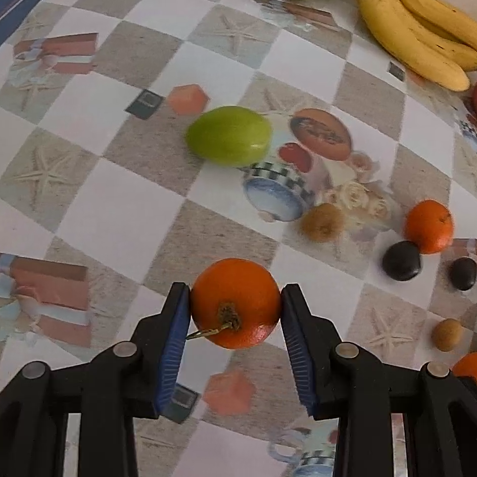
| the small brown fruit located at (446, 335) camera distance | 174mm |
| distance from camera to the orange located at (236, 292) | 111mm |
| the green fruit located at (227, 135) aperture needed | 48mm |
